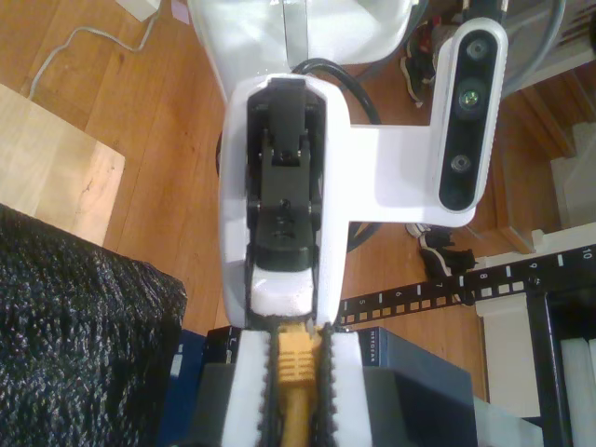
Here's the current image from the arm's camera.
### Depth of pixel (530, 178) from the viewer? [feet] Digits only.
11.8

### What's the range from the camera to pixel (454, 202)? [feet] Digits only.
1.0

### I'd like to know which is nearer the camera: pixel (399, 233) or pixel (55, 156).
pixel (55, 156)

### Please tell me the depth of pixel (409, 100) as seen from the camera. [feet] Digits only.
11.5

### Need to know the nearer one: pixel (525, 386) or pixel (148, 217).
pixel (148, 217)

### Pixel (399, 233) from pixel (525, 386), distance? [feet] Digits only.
3.5

